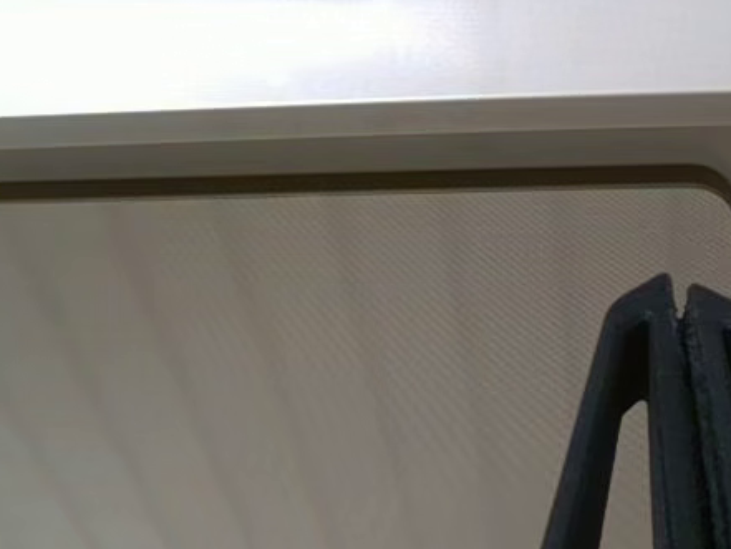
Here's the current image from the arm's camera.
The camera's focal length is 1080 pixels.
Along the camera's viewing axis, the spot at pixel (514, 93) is 16 inches out.
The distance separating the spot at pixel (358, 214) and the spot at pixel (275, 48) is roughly 3 inches.
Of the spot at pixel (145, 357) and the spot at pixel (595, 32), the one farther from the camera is the spot at pixel (145, 357).
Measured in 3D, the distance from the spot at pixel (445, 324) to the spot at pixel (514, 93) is 4 inches.
